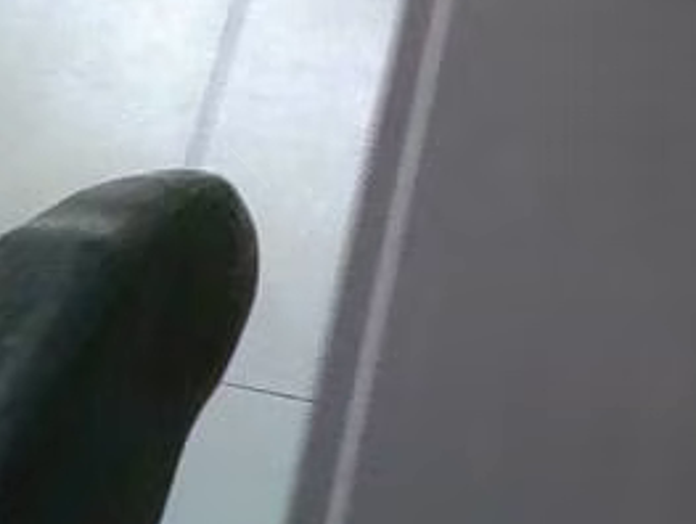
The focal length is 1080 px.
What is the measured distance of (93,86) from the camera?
2.440 ft

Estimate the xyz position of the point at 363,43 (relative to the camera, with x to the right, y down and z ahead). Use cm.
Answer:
(1.2, -16.0, 78.3)

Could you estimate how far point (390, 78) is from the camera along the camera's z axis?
2.543 ft

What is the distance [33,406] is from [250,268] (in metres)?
0.043

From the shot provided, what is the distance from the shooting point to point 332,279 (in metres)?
0.734

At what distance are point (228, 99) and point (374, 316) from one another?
182 millimetres

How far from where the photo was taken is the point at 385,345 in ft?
2.375

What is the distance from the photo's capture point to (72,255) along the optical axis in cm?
7.7

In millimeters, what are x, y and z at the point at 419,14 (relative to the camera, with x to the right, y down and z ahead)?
(53, -185, 792)

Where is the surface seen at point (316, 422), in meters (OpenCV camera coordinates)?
(-0.018, 0.100, 0.713)

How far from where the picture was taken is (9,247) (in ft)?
0.267

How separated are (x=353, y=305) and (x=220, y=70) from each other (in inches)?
7.46

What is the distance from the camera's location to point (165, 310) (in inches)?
3.36

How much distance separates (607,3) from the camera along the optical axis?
81.3 cm

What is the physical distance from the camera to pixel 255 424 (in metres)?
0.705
